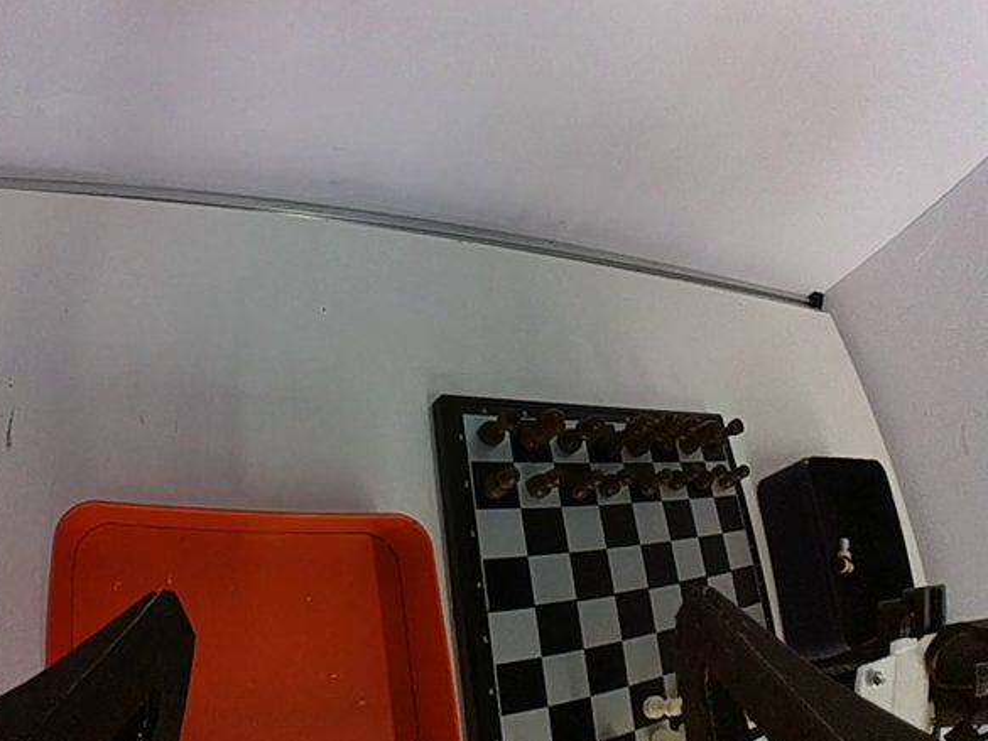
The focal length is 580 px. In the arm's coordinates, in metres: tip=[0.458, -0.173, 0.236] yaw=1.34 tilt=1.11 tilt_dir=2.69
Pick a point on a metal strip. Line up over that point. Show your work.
Metal strip: at (397, 221)
Where the gripper would land: (258, 666)
Offset right in the image ≈ 0.067 m
Offset up in the image ≈ 0.355 m
Image right, in the arm's axes = (cos(yaw), sin(yaw)) = (cos(1.34), sin(1.34)) = (0.229, 0.973)
Image up, in the arm's axes = (-sin(yaw), cos(yaw)) = (-0.973, 0.229)
Move = offset right · image right + offset up · image up = 0.067 · (0.229, 0.973) + 0.355 · (-0.973, 0.229) = (-0.330, 0.146) m
New position = tip + move = (0.458, -0.173) + (-0.330, 0.146) = (0.128, -0.027) m
Distance to move = √((-0.330)² + 0.146²) = 0.361 m
Lined up before the move (within 0.02 m)? 0.361 ≥ 0.02, so no
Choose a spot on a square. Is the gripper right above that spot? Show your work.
Square: at (509, 591)
Where the gripper would land: (258, 666)
Offset right in the image ≈ 0.141 m
Offset up in the image ≈ 0.053 m
Image right, in the arm's axes = (cos(yaw), sin(yaw)) = (cos(1.34), sin(1.34)) = (0.229, 0.973)
Image up, in the arm's axes = (-sin(yaw), cos(yaw)) = (-0.973, 0.229)
Move = offset right · image right + offset up · image up = 0.141 · (0.229, 0.973) + 0.053 · (-0.973, 0.229) = (-0.019, 0.149) m
New position = tip + move = (0.458, -0.173) + (-0.019, 0.149) = (0.439, -0.024) m
Distance to move = √((-0.019)² + 0.149²) = 0.150 m
Lined up (within 0.02 m)? 0.150 ≥ 0.02, so no
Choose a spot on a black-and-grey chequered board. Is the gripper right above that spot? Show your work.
Black-and-grey chequered board: at (570, 588)
Where the gripper would land: (258, 666)
Offset right in the image ≈ 0.185 m
Offset up in the image ≈ 0.056 m
Image right, in the arm's axes = (cos(yaw), sin(yaw)) = (cos(1.34), sin(1.34)) = (0.229, 0.973)
Image up, in the arm's axes = (-sin(yaw), cos(yaw)) = (-0.973, 0.229)
Move = offset right · image right + offset up · image up = 0.185 · (0.229, 0.973) + 0.056 · (-0.973, 0.229) = (-0.012, 0.193) m
New position = tip + move = (0.458, -0.173) + (-0.012, 0.193) = (0.446, 0.020) m
Distance to move = √((-0.012)² + 0.193²) = 0.193 m
Lined up (within 0.02 m)? 0.193 ≥ 0.02, so no
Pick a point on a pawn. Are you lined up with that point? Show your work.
Pawn: at (502, 481)
Where the gripper would land: (258, 666)
Offset right in the image ≈ 0.127 m
Offset up in the image ≈ 0.115 m
Image right, in the arm's axes = (cos(yaw), sin(yaw)) = (cos(1.34), sin(1.34)) = (0.229, 0.973)
Image up, in the arm's axes = (-sin(yaw), cos(yaw)) = (-0.973, 0.229)
Move = offset right · image right + offset up · image up = 0.127 · (0.229, 0.973) + 0.115 · (-0.973, 0.229) = (-0.083, 0.150) m
New position = tip + move = (0.458, -0.173) + (-0.083, 0.150) = (0.375, -0.023) m
Distance to move = √((-0.083)² + 0.150²) = 0.171 m
Lined up (within 0.02 m)? 0.171 ≥ 0.02, so no
